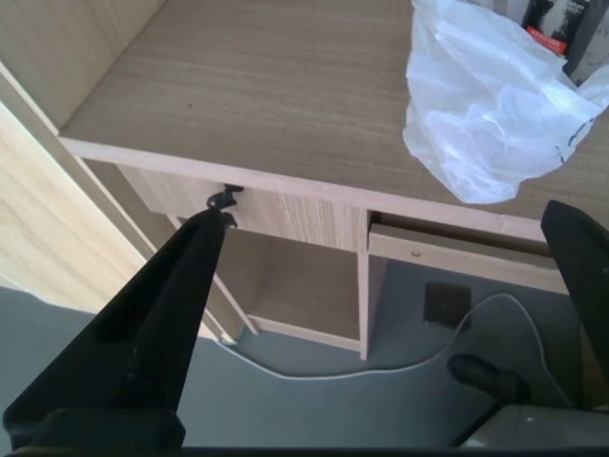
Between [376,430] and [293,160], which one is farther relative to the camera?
[376,430]

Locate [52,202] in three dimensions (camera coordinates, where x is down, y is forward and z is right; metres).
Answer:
(-0.032, 0.553, -0.315)

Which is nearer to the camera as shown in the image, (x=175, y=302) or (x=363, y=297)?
(x=175, y=302)

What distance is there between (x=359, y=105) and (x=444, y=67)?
115 mm

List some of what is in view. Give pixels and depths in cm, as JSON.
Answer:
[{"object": "bag", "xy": [509, 103], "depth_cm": 27.8}]

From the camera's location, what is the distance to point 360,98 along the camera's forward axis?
42.9cm

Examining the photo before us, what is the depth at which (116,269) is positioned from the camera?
72.0 centimetres

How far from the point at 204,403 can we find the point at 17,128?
745mm

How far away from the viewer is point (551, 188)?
0.350 meters

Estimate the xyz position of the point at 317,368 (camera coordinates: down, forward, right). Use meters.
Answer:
(0.332, 0.977, 0.034)

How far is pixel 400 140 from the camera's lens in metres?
0.392

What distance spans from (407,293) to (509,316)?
0.252 metres

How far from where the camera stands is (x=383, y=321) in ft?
3.305

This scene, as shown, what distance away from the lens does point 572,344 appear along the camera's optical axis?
91.6 cm

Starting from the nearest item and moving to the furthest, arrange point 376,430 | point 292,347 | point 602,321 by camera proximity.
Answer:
point 602,321 < point 376,430 < point 292,347

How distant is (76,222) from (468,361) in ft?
2.707

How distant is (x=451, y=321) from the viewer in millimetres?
986

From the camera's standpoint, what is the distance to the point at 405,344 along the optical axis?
0.970 m
